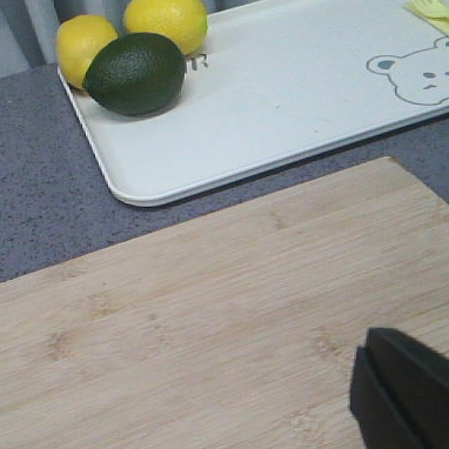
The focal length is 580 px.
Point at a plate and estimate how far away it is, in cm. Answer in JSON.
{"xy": [306, 72], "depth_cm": 51.5}
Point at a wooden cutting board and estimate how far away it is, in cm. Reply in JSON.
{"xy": [160, 376], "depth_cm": 29.3}
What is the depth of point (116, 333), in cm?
31.6
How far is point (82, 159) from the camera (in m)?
0.46
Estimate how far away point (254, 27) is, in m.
0.59
